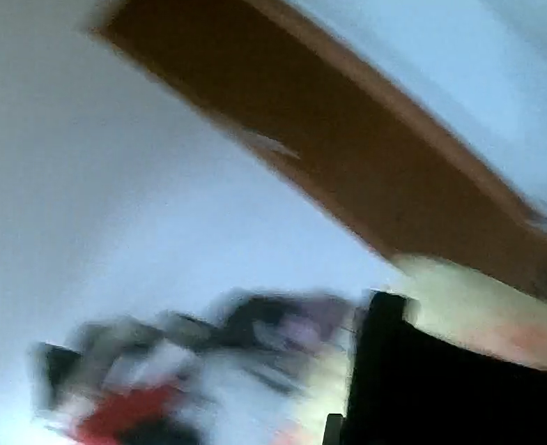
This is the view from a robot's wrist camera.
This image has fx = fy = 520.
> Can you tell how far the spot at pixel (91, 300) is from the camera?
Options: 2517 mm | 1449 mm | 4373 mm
2517 mm
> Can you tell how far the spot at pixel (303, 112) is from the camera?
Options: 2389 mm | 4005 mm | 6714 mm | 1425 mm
2389 mm
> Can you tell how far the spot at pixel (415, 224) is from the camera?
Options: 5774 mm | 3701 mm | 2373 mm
2373 mm
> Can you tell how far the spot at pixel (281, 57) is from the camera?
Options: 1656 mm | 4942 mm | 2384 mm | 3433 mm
2384 mm
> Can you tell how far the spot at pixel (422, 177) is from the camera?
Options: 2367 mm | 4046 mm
2367 mm
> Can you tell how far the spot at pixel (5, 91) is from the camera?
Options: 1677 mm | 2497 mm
2497 mm
